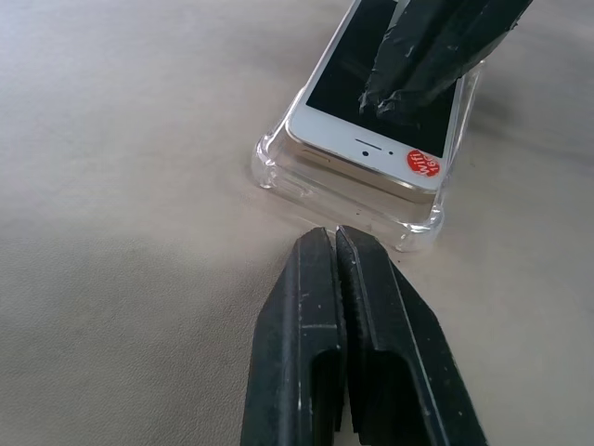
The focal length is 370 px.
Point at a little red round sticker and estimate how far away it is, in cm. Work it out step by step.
Pixel: (423, 164)
Opposite edges: (407, 156), (437, 173)
Span in the image = √((437 − 407)² + (173 − 156)²) = 34 px
Actual span ≈ 1.0 cm
Distance = focal length × actual span ÷ span in the image = 370 × 1.0 ÷ 34 = 10.9 cm
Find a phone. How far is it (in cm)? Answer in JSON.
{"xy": [403, 160], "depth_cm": 11.3}
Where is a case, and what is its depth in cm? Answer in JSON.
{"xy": [337, 199], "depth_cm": 11.2}
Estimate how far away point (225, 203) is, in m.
0.109
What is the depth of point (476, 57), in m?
0.103
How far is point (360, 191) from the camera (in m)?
0.113
